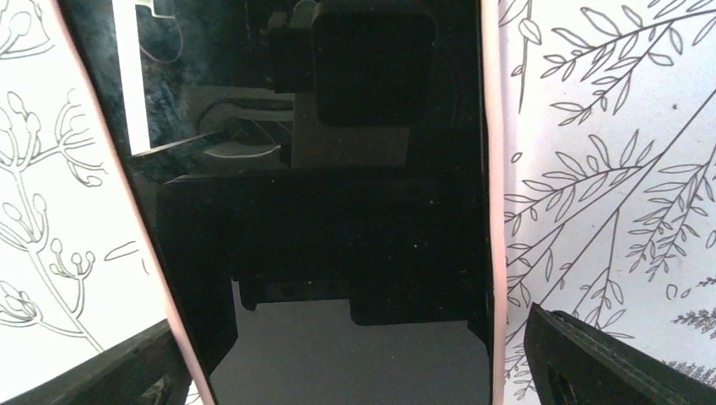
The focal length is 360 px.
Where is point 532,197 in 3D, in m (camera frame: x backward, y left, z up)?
(-0.087, -0.042, 0.002)

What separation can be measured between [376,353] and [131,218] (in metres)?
0.070

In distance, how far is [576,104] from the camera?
0.080 metres

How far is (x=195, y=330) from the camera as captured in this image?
3.63 inches

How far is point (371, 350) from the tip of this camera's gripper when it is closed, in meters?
0.006

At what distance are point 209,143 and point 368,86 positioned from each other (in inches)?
1.43

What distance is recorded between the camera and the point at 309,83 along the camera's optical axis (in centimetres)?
7.5

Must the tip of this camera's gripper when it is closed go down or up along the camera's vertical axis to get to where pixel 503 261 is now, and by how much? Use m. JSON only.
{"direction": "up", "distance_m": 0.020}

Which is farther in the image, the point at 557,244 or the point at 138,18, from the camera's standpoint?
the point at 557,244

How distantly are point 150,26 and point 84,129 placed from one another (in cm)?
2.7

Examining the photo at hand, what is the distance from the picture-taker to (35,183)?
0.081m

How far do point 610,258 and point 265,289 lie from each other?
0.090m

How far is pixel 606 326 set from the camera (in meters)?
0.102

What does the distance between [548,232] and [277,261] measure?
0.068 meters

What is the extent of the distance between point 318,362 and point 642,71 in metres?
0.104

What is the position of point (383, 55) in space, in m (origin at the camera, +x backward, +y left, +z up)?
(-0.074, -0.005, 0.031)

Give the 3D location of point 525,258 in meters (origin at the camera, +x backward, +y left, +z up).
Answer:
(-0.093, -0.043, -0.014)

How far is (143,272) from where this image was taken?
3.53 inches

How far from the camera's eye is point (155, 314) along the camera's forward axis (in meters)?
0.094

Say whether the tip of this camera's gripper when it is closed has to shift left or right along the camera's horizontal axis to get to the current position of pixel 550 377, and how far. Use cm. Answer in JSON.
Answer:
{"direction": "right", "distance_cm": 4.6}

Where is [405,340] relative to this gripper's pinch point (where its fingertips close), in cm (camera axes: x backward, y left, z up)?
(-0.2, -1.0, -0.2)

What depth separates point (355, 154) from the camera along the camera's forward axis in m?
0.081

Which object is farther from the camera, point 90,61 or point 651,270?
point 651,270

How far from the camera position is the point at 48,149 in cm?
7.8
